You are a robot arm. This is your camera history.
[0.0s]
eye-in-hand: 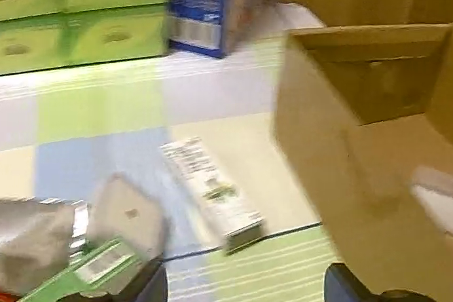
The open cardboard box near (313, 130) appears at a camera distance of 419mm.
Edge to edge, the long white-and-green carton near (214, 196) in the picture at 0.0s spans 40mm.
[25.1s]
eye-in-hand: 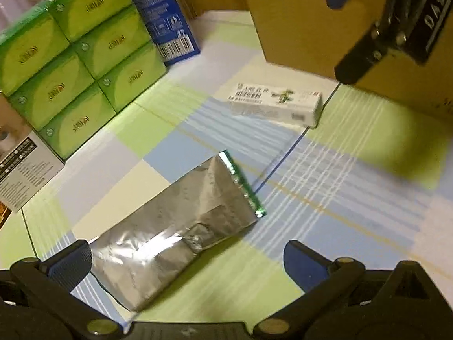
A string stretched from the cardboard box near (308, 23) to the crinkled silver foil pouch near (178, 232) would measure 295mm.
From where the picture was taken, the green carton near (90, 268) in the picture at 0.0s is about 312mm away.
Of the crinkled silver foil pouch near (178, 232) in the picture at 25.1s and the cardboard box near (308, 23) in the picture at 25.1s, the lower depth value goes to the crinkled silver foil pouch.
